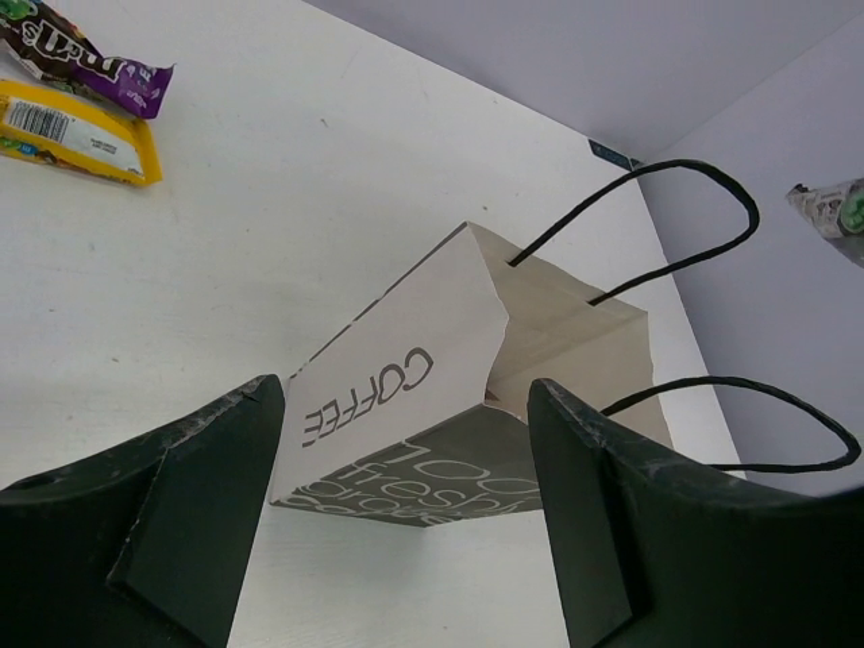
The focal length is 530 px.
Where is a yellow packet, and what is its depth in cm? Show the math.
Location: (49, 127)
Edge pixels: (72, 168), (87, 104)
Span in pixels = sqrt((87 - 72)**2 + (168 - 104)**2) = 66 px
Real span ~ 4.4 cm
Distance from the camera = focal length * real span / span in pixels = 530 * 4.4 / 66 = 35.3 cm
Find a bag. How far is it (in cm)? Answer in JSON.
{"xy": [407, 431], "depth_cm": 23.7}
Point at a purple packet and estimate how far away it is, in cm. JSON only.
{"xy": [46, 43], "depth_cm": 37.2}
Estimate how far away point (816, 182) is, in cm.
73.7
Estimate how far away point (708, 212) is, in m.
0.859
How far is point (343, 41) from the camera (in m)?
0.595
